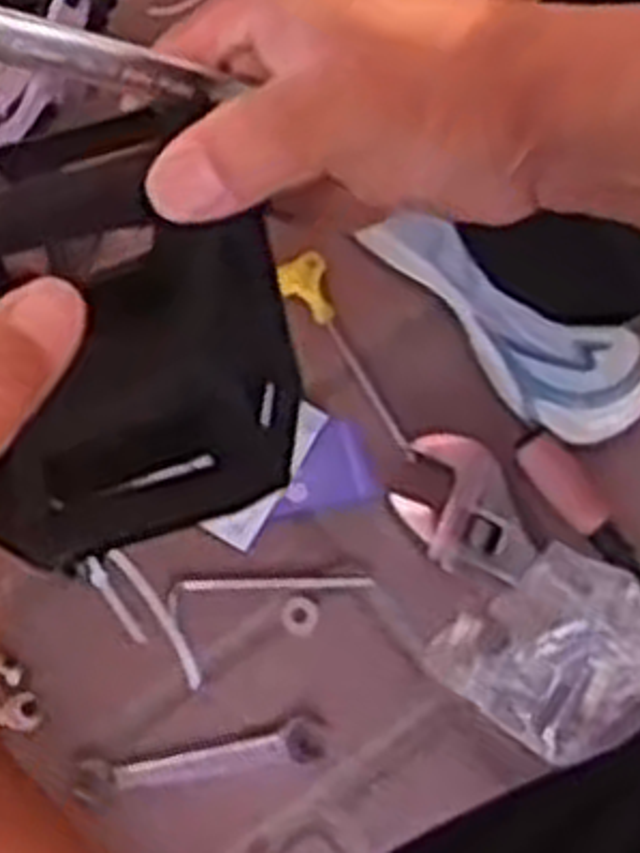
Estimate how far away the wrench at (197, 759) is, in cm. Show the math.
Edge pixels: (72, 785), (322, 733)
Actual span parallel to the image plane: about 15.0 cm
Span in pixels = sqrt((322 - 72)^2 + (785 - 733)^2) = 255 px
Focal length: about 1610 px
Depth = focal length * actual span / span in pixels = 1610 * 15.0 / 255 = 94.7 cm
